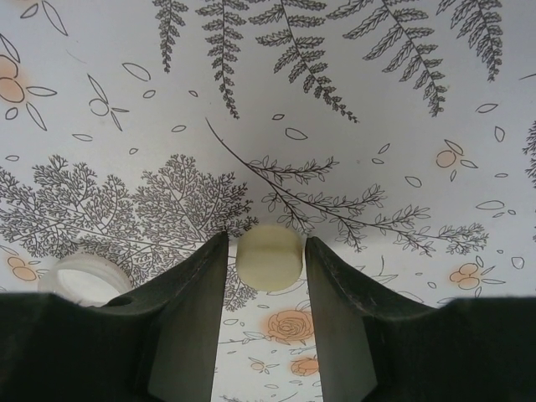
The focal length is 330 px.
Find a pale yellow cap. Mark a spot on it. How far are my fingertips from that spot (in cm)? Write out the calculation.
Where the fingertips would meet: at (265, 242), depth ≈ 14.9 cm
Pale yellow cap: at (269, 253), depth ≈ 14.4 cm
Ahead = object depth - fingertip depth = 14.4 - 14.9 = -0.5 cm
Right of the fingertips ≈ 0.2 cm
Down from the fingertips ≈ 0.4 cm
Total distance = √(ahead² + right² + down²) = √((-0.5)² + 0.2² + 0.4²) = 0.7 cm
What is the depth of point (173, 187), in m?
0.137
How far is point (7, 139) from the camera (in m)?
0.128
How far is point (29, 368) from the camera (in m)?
0.032
